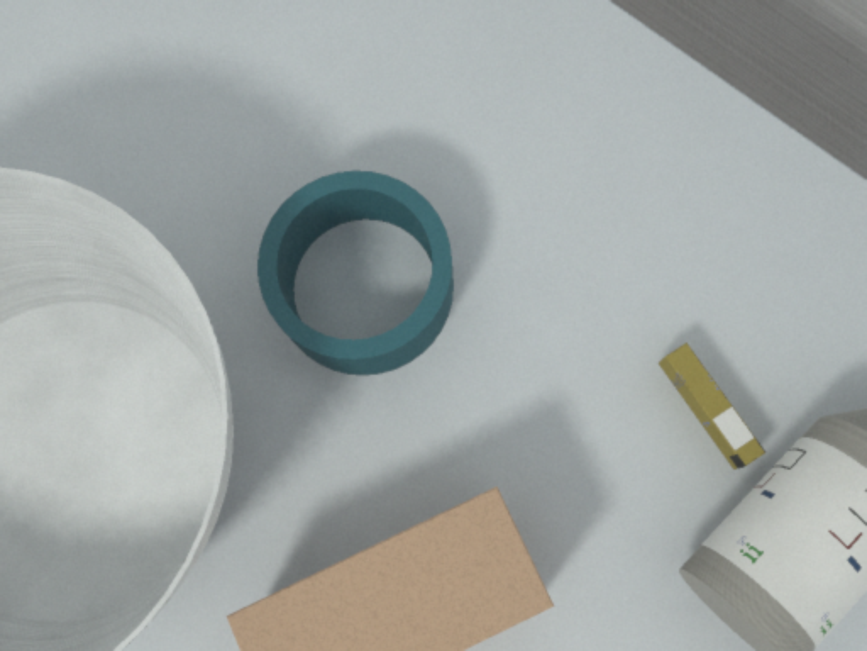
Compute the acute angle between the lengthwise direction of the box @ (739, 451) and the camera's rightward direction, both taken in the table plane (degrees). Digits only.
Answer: 57
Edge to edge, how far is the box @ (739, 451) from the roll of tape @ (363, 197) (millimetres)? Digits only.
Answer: 111
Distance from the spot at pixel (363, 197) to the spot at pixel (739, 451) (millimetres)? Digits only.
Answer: 224
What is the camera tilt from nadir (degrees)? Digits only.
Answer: 12
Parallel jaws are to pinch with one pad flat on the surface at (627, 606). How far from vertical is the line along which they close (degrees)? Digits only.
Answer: 0
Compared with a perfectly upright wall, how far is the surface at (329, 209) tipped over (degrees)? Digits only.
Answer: 0
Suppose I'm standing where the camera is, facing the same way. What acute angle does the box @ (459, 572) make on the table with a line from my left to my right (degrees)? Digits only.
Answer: 25
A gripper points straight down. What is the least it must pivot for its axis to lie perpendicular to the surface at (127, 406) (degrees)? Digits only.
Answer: 0
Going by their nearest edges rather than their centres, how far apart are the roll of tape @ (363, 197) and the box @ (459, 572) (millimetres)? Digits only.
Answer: 79
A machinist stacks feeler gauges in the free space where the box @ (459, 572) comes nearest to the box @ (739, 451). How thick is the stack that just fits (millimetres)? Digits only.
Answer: 108
